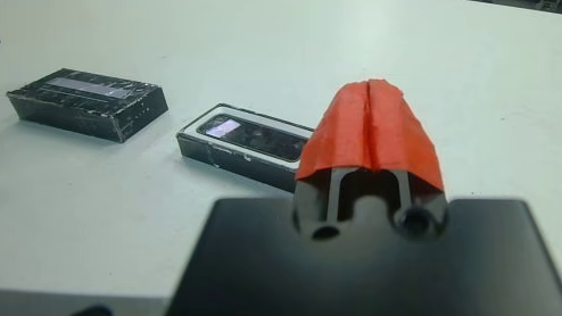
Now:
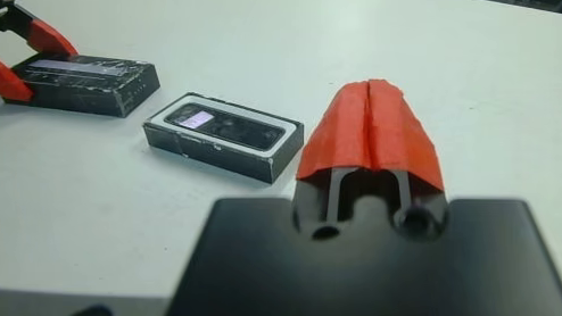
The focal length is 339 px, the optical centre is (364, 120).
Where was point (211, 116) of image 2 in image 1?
[240, 127]
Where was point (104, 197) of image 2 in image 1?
[138, 206]
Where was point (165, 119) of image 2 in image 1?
[197, 130]
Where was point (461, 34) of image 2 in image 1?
[488, 43]
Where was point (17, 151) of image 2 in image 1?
[57, 160]
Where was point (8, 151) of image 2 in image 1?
[49, 160]
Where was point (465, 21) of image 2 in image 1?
[493, 29]
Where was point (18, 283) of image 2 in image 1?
[55, 291]
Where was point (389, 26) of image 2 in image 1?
[415, 36]
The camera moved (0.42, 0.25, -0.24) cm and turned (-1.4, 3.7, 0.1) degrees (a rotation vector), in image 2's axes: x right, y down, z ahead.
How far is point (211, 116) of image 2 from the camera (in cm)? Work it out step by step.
Match in image 1: (240, 127)
Lens distortion: small
Without the rotation = (240, 127) rotated by (1.4, -3.7, -0.1) degrees = (215, 119)
Disparity in x = 215 − 211 = 4 px, too small to triangulate
Depth by eye ≈ 26.2 cm
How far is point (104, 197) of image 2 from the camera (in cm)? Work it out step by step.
Match in image 1: (138, 206)
Lens distortion: small
Without the rotation = (138, 206) rotated by (1.4, -3.7, -0.1) degrees = (107, 201)
Disparity in y = 201 − 197 = 4 px, too small to triangulate
Depth by eye ≈ 22.2 cm
